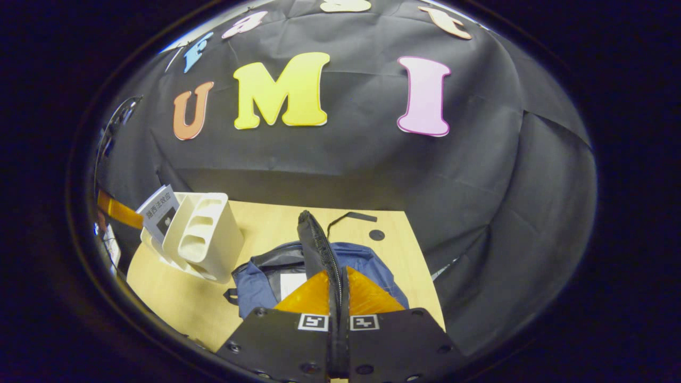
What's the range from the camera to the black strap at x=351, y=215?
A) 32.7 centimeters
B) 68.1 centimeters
B) 68.1 centimeters
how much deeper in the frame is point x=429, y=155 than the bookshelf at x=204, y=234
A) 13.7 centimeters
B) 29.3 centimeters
A) 13.7 centimeters
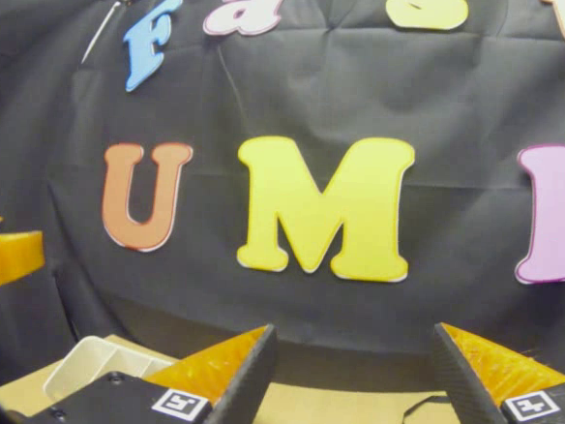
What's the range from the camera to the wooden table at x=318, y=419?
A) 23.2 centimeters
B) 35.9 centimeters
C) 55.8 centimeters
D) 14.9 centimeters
C) 55.8 centimeters
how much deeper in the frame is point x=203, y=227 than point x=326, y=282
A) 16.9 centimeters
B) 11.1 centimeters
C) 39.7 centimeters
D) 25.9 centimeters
B) 11.1 centimeters
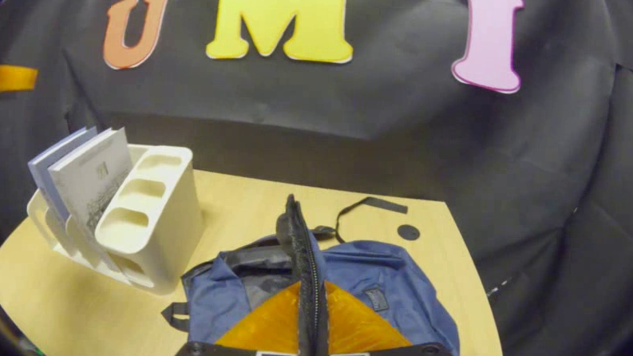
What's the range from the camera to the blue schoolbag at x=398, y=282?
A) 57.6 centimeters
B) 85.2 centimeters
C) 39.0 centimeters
C) 39.0 centimeters
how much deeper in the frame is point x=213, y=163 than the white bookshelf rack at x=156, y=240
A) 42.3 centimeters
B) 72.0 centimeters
A) 42.3 centimeters
